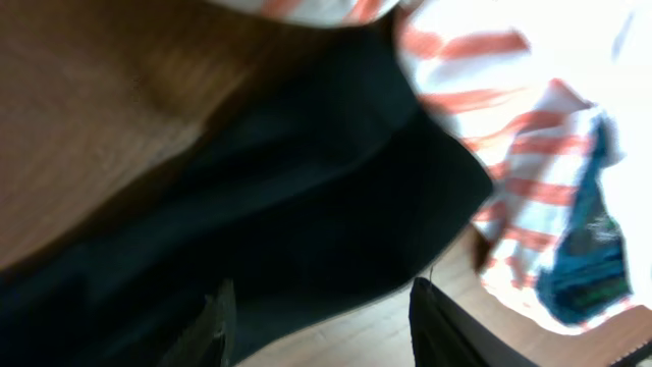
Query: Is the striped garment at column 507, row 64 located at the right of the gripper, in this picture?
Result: Yes.
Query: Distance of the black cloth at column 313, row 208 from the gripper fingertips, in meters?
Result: 0.058 m.
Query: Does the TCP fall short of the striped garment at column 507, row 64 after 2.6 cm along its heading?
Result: Yes.
